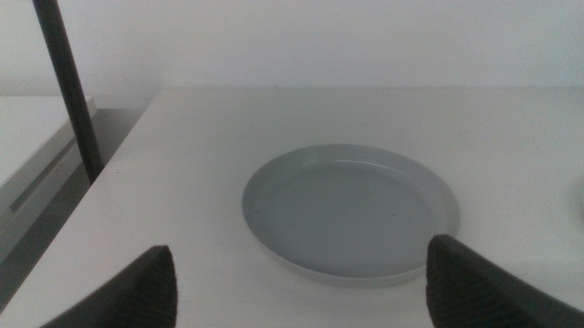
Distance from the fingertips to the dark post at 67,91: 358 mm.
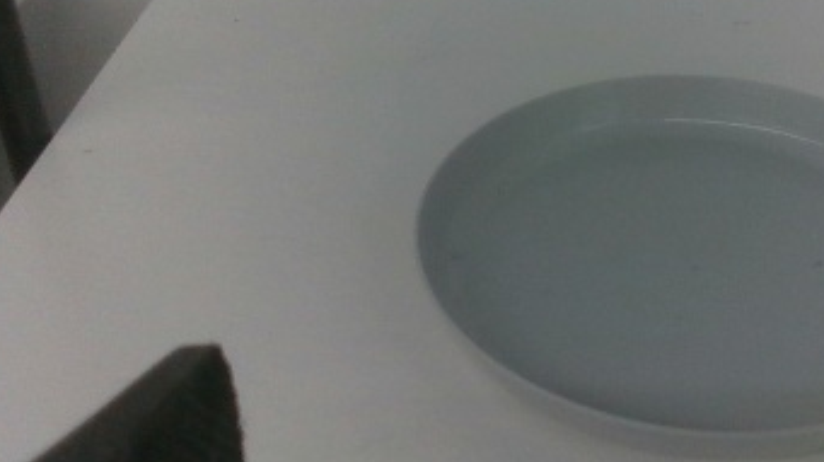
Distance from the fingertips to the grey bowl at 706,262: 261 mm.
